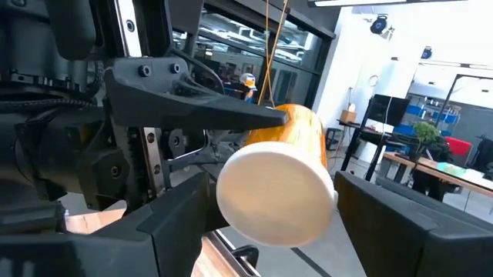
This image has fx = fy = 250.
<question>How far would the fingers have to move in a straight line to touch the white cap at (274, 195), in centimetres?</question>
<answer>1.6 centimetres</answer>
